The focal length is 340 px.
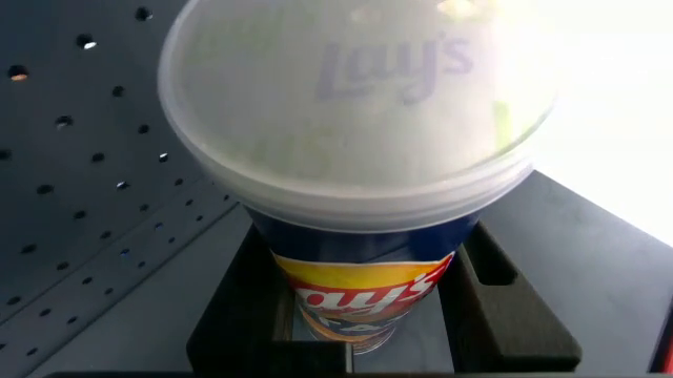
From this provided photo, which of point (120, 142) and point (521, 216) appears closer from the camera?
point (120, 142)

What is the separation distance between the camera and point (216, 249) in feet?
0.886

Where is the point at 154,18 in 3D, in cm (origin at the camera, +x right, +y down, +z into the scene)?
(-8.4, -8.3, 15.8)

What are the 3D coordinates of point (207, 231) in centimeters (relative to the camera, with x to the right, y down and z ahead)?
(-10.4, 2.8, 27.9)

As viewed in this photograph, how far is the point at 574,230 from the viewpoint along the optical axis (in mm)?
275

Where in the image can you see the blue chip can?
(363,158)

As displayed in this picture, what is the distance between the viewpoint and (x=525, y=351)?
0.216 ft

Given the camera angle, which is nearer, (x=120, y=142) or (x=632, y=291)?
(x=120, y=142)

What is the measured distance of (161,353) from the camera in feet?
0.747

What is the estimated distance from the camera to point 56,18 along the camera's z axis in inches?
5.24

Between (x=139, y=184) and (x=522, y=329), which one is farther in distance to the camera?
(x=139, y=184)

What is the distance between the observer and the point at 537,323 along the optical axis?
0.071 m

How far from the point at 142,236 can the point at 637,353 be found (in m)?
0.338

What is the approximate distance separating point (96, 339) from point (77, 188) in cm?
11.5

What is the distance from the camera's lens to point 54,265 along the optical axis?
0.650ft

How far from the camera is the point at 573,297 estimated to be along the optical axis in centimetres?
24.5

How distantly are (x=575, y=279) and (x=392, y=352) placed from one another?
14.8cm

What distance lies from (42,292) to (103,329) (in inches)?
1.88
